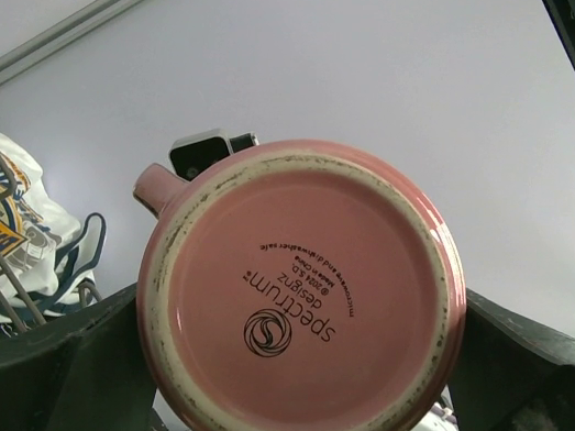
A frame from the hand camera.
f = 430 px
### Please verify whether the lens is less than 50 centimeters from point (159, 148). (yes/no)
No

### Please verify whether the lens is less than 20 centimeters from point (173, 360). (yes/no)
Yes

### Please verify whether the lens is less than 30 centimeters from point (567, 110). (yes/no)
No

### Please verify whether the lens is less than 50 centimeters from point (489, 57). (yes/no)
No

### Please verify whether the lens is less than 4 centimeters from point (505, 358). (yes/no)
No

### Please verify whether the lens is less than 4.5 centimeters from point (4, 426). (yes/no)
No

